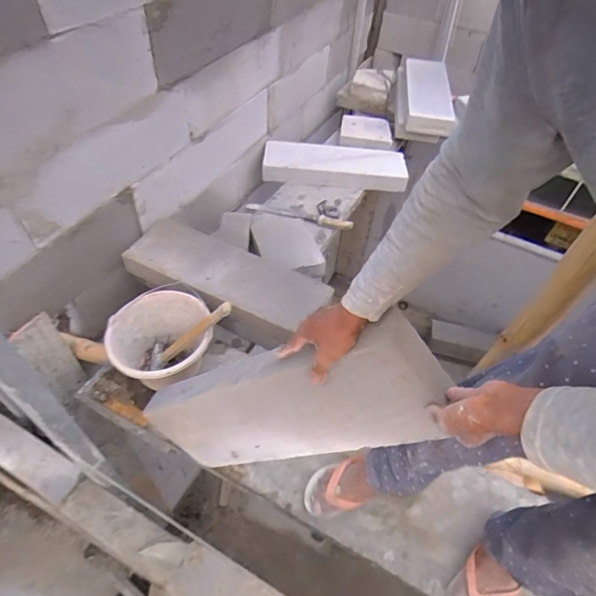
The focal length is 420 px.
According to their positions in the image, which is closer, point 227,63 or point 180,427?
point 180,427

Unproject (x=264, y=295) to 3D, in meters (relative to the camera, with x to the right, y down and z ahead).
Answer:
(-0.098, -0.008, 1.217)

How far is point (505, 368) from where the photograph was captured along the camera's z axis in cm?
67.0

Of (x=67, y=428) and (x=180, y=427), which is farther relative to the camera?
(x=180, y=427)

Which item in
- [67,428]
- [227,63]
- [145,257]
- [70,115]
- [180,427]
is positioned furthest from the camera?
[227,63]

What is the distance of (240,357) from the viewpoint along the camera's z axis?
1171mm

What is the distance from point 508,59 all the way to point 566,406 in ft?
1.00

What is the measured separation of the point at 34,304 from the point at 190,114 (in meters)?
0.75

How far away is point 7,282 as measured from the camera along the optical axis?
1.00 m

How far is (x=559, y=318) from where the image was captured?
73.4cm

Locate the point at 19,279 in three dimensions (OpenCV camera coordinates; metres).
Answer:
(-0.681, -0.045, 1.027)

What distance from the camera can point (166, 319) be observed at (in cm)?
113.9

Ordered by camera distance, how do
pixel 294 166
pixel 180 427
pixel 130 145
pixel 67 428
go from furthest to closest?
pixel 294 166 > pixel 130 145 > pixel 180 427 > pixel 67 428

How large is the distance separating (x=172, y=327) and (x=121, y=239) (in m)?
0.37

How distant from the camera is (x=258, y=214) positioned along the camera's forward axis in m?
1.68

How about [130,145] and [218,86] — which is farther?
[218,86]

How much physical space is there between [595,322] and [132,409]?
992mm

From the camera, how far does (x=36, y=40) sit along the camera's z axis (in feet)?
2.71

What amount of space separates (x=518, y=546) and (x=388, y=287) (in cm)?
53.7

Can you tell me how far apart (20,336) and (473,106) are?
115.5 centimetres

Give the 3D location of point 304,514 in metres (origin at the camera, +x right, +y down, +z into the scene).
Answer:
(0.015, 0.478, 0.927)

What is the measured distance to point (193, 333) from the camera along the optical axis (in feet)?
3.23

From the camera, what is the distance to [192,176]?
1508 millimetres
